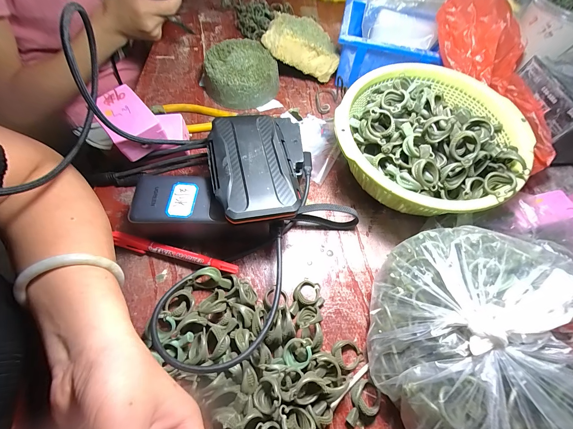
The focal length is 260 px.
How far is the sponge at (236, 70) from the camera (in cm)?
38.4
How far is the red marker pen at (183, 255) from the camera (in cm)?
26.9
